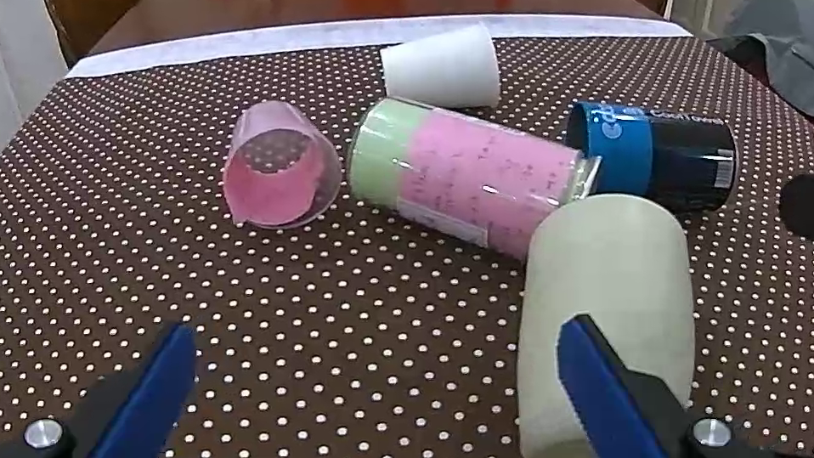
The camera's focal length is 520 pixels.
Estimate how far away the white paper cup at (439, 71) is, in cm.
41.1
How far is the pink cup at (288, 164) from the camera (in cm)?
30.7
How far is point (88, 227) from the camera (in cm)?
32.7
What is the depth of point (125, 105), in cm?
47.4
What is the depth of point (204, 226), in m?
0.327
